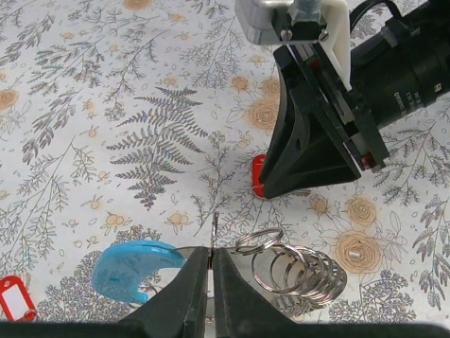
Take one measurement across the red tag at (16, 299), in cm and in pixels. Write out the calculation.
True size ≈ 2.2 cm
Opposite edges: (2, 307), (27, 294)
Size in pixels = sqrt((27 - 2)^2 + (307 - 294)^2) = 28 px
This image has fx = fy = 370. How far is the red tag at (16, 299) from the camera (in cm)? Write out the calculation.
Distance from the camera = focal length * true size / size in pixels = 370 * 2.2 / 28 = 29.1 cm
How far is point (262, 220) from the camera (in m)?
0.336
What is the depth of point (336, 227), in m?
0.330
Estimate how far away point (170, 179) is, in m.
0.360
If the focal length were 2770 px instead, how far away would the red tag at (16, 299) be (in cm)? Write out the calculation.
Distance from the camera = focal length * true size / size in pixels = 2770 * 2.2 / 28 = 217.6 cm
